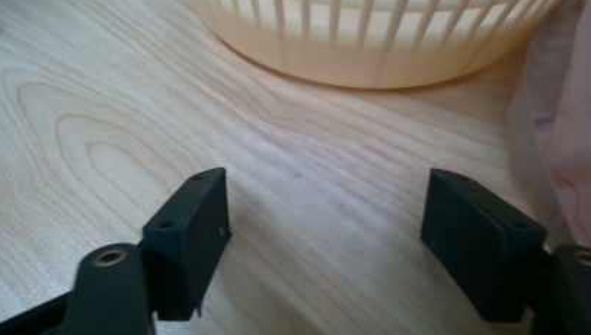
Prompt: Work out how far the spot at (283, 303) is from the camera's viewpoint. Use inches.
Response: I'd say 3.7 inches.

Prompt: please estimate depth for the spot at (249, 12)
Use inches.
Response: Estimated at 4.4 inches.

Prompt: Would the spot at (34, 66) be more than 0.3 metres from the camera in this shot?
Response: No.

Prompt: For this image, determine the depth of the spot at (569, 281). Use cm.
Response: The spot at (569, 281) sits about 5.4 centimetres away.

